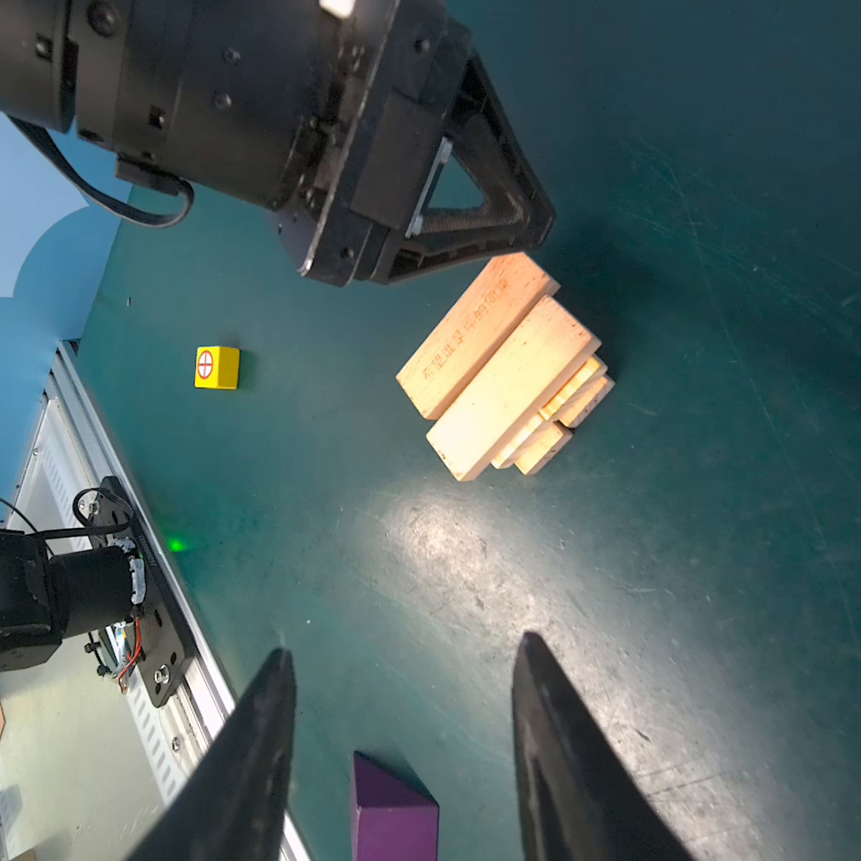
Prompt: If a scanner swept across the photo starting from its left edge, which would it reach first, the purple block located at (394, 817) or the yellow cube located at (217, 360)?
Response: the yellow cube

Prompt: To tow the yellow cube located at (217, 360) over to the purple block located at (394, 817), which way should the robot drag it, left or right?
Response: right

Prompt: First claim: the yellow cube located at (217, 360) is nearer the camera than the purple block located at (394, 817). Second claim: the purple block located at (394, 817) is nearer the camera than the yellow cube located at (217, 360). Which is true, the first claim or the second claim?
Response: the second claim

